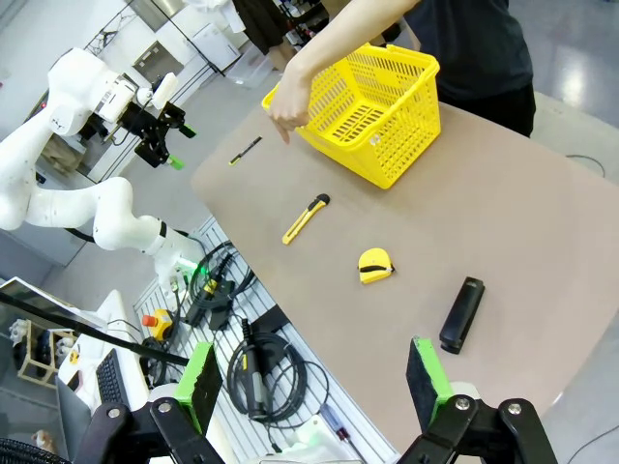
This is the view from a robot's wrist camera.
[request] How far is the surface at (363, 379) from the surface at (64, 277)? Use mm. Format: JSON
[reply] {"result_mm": 4545}
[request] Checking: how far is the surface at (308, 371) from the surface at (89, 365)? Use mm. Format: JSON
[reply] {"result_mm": 951}
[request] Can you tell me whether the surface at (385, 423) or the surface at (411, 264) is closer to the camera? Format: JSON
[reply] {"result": "surface at (385, 423)"}
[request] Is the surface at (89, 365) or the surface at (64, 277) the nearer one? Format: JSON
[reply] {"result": "surface at (89, 365)"}
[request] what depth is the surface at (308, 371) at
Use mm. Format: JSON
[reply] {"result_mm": 772}
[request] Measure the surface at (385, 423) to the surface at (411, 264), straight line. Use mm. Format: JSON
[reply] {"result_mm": 282}
